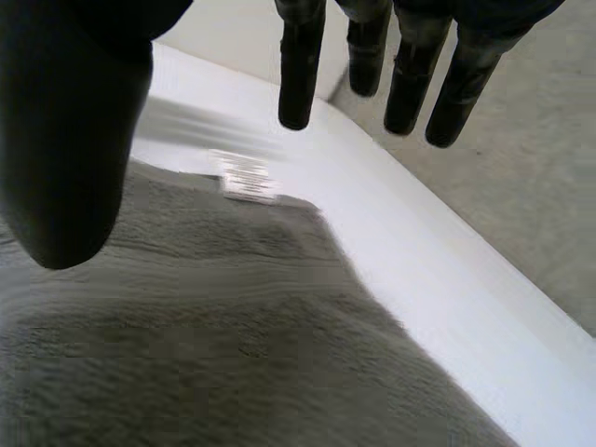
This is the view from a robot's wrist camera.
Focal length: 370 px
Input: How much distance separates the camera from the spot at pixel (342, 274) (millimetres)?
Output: Roughly 369 millimetres from the viewpoint.
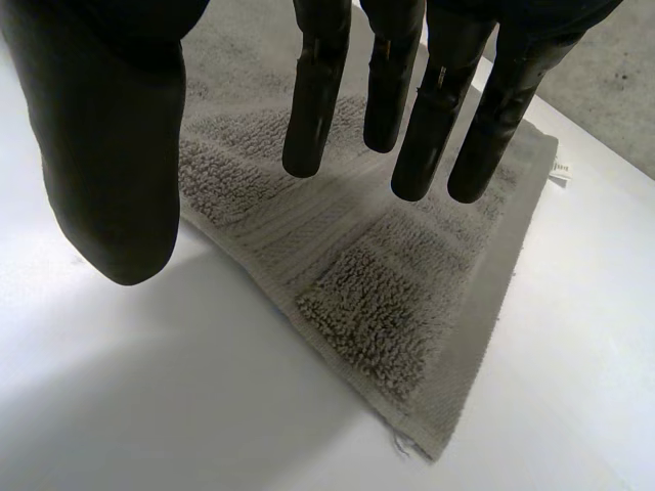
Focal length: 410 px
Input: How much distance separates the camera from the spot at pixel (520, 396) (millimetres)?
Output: Roughly 170 millimetres from the viewpoint.
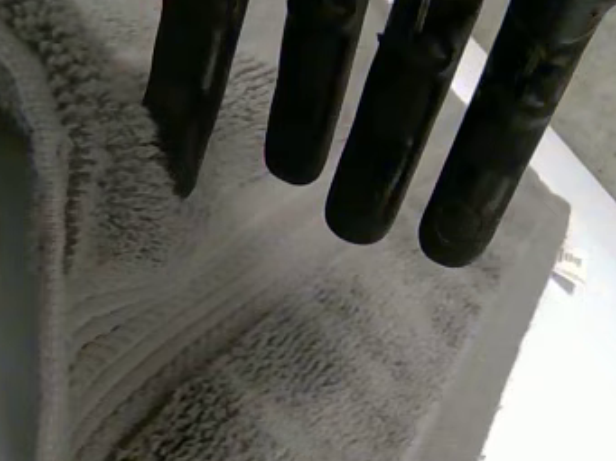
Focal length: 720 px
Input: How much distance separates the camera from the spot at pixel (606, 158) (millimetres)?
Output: Roughly 646 millimetres from the viewpoint.
